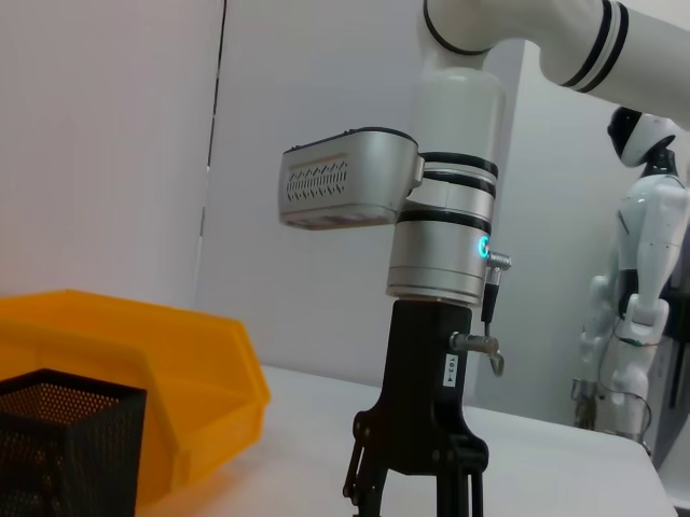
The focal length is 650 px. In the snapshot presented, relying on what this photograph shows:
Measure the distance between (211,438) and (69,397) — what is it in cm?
11.0

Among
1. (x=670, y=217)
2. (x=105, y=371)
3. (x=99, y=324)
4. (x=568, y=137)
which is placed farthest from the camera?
(x=568, y=137)

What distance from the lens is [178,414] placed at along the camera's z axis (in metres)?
0.554

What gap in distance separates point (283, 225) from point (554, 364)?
6.028 feet

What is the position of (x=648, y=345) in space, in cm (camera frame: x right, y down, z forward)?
(81.0, 21.9, 172.9)

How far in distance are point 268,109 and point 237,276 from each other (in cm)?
23.4

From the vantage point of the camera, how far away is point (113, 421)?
0.346 m

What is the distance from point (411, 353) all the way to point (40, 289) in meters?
0.423

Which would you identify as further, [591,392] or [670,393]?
[591,392]

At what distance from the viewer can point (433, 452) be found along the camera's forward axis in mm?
367

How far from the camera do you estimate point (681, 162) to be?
215.3 centimetres

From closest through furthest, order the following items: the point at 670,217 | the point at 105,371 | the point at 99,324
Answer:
the point at 105,371 < the point at 99,324 < the point at 670,217

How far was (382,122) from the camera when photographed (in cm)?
85.8

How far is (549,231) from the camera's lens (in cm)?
241.6

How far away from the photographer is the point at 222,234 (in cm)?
92.1

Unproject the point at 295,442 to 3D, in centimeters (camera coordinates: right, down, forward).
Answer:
(-4.0, 17.2, 62.5)

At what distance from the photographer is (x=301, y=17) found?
2.884 ft

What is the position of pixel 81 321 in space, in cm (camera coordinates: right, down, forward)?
(-23.0, 5.4, 59.4)

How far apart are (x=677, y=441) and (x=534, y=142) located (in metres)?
1.101

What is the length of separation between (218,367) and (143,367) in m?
0.127

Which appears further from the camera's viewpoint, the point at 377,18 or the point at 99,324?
the point at 377,18

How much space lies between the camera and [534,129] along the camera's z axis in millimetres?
2399

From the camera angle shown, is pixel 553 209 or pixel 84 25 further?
pixel 553 209
